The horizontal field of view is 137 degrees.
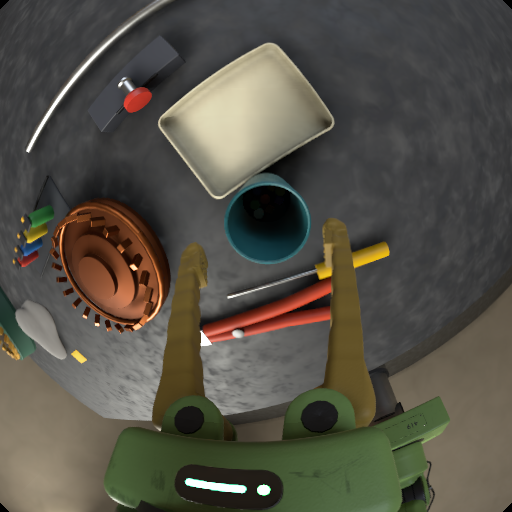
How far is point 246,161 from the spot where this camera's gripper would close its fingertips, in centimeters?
12.3

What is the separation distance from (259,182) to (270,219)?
11.8cm

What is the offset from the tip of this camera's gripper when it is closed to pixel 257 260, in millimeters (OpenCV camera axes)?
(-5, 14, 5)

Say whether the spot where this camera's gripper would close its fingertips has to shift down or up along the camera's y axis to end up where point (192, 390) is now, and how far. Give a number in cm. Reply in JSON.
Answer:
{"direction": "down", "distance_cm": 5.4}

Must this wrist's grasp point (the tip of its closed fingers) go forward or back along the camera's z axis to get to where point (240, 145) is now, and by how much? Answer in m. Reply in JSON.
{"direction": "forward", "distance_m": 0.057}

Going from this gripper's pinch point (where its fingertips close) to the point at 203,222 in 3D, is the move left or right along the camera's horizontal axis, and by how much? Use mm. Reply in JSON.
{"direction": "left", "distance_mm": 76}

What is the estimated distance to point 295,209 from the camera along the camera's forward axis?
219mm

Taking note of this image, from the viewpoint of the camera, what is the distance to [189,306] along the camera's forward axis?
102 mm

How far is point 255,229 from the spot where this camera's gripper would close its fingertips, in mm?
67

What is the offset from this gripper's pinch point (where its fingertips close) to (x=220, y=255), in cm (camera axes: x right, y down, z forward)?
(-5.6, 0.9, 12.8)

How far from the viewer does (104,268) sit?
0.850 feet

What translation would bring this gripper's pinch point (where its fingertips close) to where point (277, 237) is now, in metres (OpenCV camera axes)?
(0.016, -0.009, 0.045)

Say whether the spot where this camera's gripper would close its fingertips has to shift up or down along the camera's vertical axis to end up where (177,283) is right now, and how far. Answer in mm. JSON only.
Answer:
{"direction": "down", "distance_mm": 27}

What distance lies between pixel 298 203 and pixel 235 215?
6.1cm

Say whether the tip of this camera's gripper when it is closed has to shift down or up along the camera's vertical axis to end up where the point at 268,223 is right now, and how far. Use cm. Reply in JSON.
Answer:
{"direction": "up", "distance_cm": 3.0}

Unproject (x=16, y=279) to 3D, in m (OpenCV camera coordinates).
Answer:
(-0.759, 0.075, 0.367)

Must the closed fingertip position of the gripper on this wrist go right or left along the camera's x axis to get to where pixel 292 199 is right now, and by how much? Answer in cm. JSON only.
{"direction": "right", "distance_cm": 3.6}

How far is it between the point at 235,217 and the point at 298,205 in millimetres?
61

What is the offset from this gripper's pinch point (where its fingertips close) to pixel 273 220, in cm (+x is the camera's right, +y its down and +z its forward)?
(1.6, -3.4, 9.3)

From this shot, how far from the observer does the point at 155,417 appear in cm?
4.8
